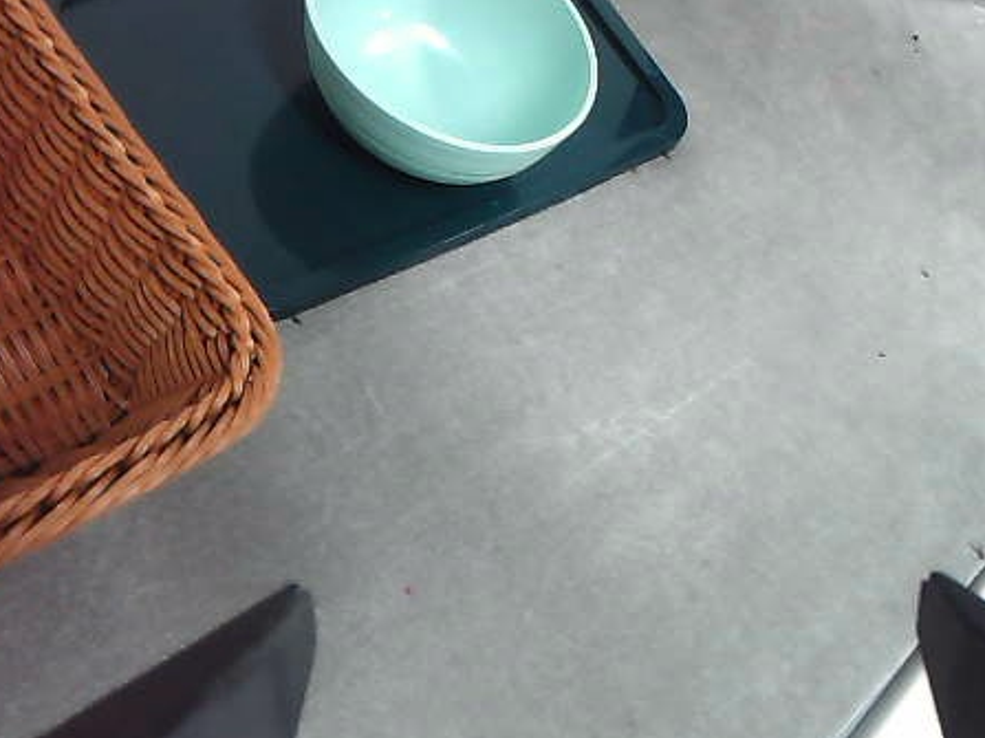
how should u move the fingers to reach the bowl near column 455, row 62 (side, height, depth)
Use mm. Roughly is fine. Spell it out.
Answer: Seventy-seven millimetres to the left, then forty-one millimetres up, then three hundred seventy-six millimetres forward
If the gripper moves 500 millimetres in the direction it points, is it still short of the wicker basket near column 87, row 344, or not? Write 1 for yes and 0 for no.
Answer: 0
Horizontal alignment with the wicker basket requires moving which way, left or right?
Answer: Left
